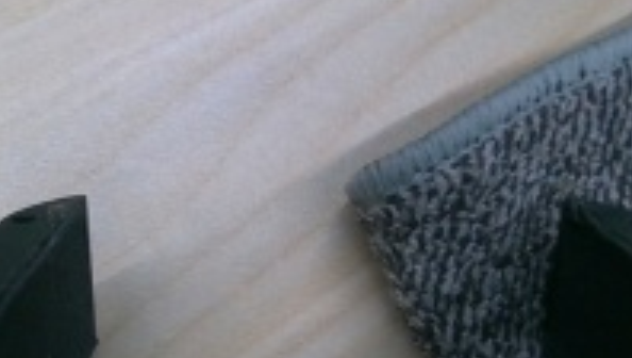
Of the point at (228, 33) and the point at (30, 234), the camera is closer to the point at (30, 234).
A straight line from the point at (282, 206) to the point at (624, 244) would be 5.6cm long.
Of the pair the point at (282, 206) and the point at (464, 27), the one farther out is the point at (464, 27).
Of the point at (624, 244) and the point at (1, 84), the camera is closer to the point at (624, 244).
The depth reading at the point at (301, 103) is 12.7cm.
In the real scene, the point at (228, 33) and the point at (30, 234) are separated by 6.4cm, point to point.
